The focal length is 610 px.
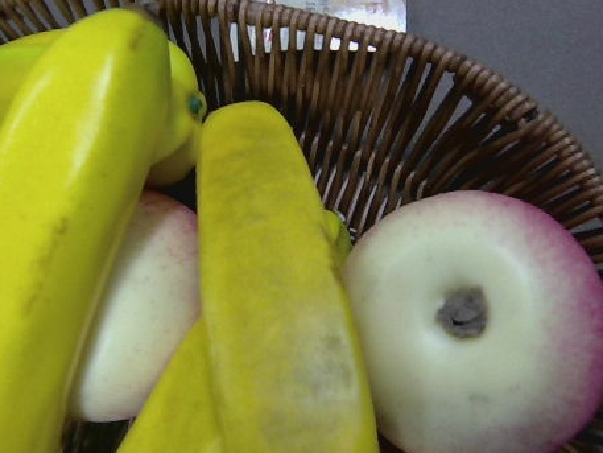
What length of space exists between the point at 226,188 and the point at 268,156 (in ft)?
0.055

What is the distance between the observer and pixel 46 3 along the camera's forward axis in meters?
0.237

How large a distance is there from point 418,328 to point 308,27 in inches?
4.28

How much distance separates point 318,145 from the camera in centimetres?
23.8

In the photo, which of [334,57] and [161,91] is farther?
[334,57]

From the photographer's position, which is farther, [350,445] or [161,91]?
[161,91]

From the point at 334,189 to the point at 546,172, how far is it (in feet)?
0.257

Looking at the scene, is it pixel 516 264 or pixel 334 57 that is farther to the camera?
pixel 334 57

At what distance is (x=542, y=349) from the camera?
0.149 meters

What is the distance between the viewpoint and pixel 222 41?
221 millimetres

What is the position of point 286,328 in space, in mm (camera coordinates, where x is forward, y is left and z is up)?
(148, 4, -25)

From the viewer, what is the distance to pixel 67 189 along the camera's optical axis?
0.153 meters

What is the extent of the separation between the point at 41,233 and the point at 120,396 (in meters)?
0.063

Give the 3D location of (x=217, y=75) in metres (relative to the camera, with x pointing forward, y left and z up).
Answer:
(0.236, 0.033, 0.058)

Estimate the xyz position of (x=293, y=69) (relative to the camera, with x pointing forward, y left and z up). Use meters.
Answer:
(0.221, 0.003, 0.057)

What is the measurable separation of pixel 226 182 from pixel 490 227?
7.5cm

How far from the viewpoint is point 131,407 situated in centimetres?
19.0

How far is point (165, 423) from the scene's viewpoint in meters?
0.170

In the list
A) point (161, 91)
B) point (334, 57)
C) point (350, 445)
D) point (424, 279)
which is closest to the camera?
point (350, 445)

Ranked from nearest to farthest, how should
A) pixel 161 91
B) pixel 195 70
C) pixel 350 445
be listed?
pixel 350 445 → pixel 161 91 → pixel 195 70

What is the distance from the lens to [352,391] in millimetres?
142

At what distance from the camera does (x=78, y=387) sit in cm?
18.2

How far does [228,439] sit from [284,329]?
0.096 feet
